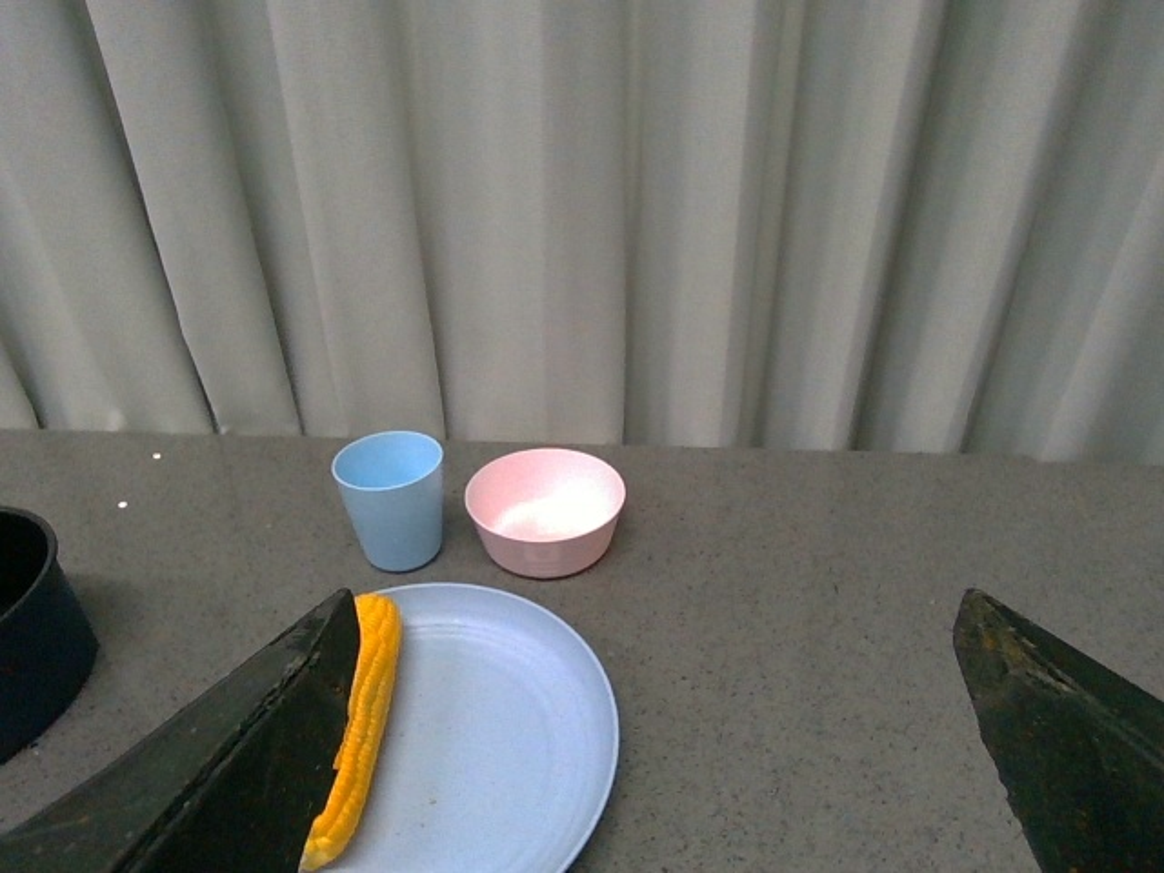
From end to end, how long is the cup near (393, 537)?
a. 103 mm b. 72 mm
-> a.
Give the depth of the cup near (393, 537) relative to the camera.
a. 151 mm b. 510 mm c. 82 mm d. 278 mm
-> b.
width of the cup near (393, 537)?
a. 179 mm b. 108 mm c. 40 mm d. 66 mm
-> d.
